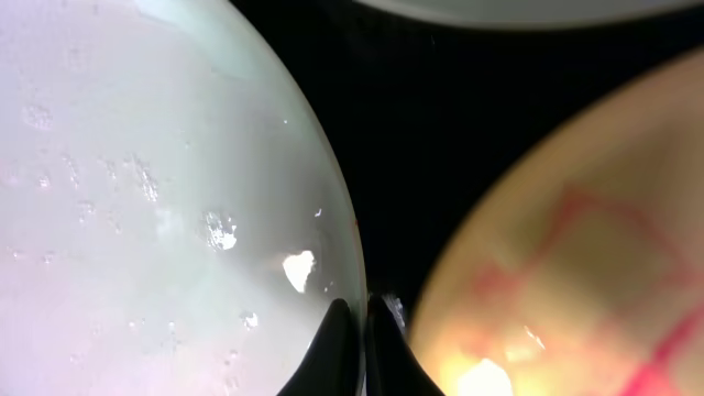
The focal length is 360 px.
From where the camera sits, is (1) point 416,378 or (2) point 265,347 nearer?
(1) point 416,378

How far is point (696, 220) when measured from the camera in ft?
0.292

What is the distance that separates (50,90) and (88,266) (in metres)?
0.056

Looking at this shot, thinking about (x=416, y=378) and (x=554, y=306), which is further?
(x=554, y=306)

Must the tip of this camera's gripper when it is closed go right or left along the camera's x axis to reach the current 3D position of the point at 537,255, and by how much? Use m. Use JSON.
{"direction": "right", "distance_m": 0.052}

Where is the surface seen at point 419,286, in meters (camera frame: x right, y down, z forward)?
(0.021, 0.027, 0.106)

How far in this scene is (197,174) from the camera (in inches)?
4.15

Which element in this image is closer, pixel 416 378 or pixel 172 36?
pixel 416 378

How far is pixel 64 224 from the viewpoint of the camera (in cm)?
11.4

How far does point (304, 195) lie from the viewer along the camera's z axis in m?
0.103

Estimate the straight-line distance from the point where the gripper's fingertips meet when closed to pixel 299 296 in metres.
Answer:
0.021

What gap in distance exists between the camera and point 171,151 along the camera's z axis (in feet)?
0.345

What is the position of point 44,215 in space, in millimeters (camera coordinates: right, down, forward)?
(-98, 6, 114)

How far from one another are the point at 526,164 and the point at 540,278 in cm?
3.2

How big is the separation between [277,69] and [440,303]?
3.17 inches

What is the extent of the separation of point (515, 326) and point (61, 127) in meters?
0.147

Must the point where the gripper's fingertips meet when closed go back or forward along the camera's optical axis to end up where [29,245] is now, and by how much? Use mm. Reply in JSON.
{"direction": "forward", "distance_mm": 22}

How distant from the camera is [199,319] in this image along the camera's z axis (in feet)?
0.374

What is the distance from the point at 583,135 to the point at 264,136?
84 mm

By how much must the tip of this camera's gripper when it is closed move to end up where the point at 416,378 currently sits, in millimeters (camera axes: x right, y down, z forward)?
(12, -4, -34)

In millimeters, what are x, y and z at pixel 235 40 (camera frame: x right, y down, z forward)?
(-31, -43, 97)

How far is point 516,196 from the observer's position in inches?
3.78

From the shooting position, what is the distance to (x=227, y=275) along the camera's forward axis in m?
0.111

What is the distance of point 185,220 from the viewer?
0.109 m
